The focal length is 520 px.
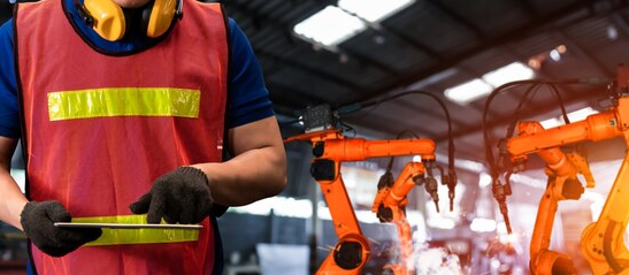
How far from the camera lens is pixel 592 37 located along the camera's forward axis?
7.50 metres

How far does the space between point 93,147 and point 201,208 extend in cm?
27

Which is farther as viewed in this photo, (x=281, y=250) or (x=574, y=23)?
(x=281, y=250)

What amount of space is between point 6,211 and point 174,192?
0.34 metres

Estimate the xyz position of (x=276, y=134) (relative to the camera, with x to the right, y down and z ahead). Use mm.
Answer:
(-76, -7, 1036)

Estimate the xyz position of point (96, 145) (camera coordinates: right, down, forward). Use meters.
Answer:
(-0.38, 0.01, 0.90)

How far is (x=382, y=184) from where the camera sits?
4.57 metres

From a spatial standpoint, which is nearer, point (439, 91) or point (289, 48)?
point (289, 48)

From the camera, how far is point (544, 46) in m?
7.68

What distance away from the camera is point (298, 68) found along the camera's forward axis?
766 centimetres

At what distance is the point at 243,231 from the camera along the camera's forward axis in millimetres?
9819

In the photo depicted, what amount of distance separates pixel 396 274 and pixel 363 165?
18.0 feet

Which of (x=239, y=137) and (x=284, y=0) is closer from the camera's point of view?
(x=239, y=137)

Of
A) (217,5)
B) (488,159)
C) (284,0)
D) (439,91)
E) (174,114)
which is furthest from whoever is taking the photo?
(439,91)

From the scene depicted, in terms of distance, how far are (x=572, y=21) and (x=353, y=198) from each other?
442 centimetres

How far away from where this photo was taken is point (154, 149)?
36.3 inches

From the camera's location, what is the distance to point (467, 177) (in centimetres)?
954

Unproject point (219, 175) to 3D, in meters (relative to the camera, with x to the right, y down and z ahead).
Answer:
(-0.16, 0.06, 0.86)

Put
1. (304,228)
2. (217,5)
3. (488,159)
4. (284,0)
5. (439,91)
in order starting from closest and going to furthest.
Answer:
(217,5)
(488,159)
(284,0)
(439,91)
(304,228)

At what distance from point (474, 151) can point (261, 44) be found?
4914mm

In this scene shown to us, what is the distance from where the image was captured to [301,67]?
25.1ft

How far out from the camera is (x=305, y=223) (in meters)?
10.6

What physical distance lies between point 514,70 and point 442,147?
1.91 meters
